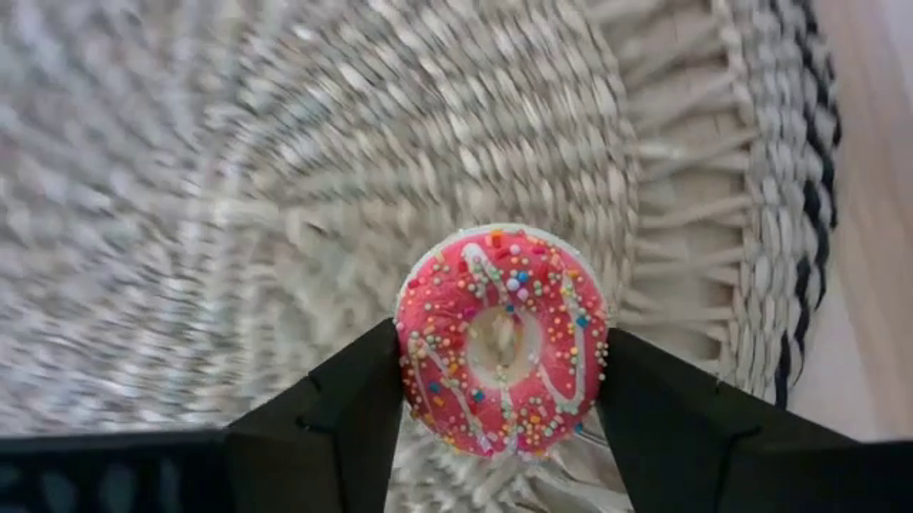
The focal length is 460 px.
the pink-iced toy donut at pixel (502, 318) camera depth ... 9.4 cm
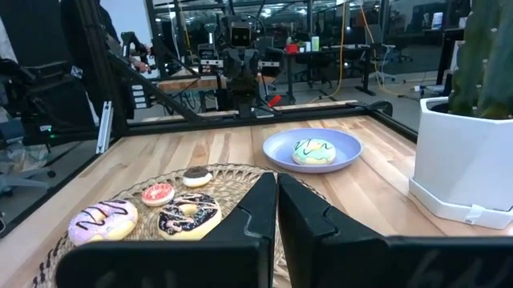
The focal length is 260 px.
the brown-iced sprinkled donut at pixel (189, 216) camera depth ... 32.8 cm
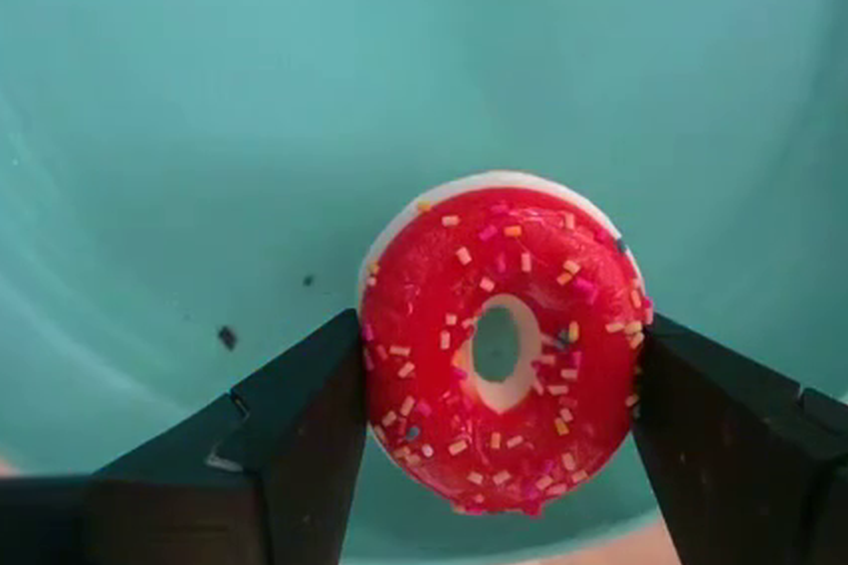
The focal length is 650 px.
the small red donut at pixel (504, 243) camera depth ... 8.9 cm
